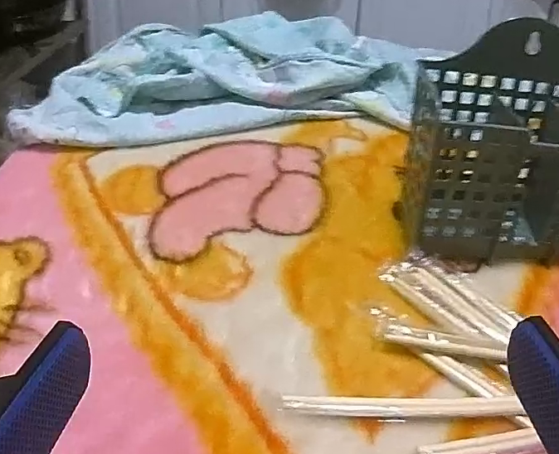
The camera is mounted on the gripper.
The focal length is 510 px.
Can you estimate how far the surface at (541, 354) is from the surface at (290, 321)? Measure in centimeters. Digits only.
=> 21.4
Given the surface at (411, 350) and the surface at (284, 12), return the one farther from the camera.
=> surface at (284, 12)
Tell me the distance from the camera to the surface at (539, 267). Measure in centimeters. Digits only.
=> 33.9
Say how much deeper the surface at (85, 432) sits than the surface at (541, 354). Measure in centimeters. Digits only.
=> 13.7
